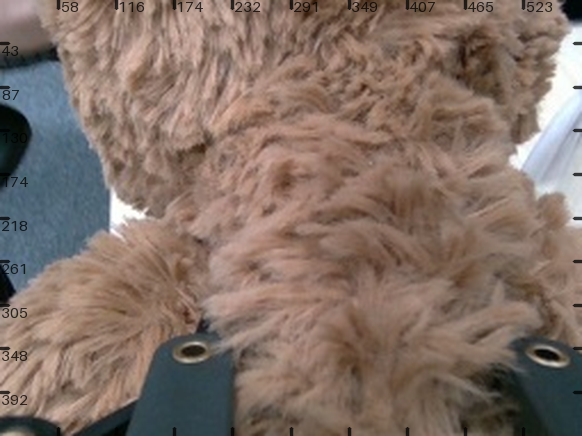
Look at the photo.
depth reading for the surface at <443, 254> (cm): 8.6
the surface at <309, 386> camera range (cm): 7.2
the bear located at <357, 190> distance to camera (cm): 8.8
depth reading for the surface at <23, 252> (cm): 116.9
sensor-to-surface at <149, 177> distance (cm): 11.2
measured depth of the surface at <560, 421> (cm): 6.0
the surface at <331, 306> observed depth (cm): 8.0
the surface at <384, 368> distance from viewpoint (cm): 7.5
